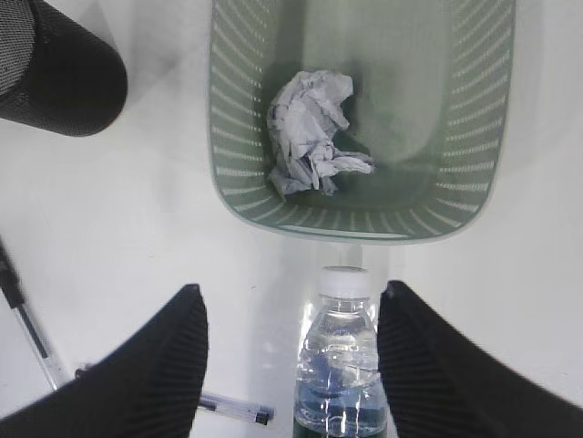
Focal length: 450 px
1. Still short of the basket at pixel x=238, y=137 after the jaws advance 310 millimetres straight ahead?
Nope
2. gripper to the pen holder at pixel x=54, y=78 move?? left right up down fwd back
Left by 136 millimetres, up by 29 millimetres and forward by 179 millimetres
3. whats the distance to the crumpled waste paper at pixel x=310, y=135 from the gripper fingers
Roughly 168 millimetres
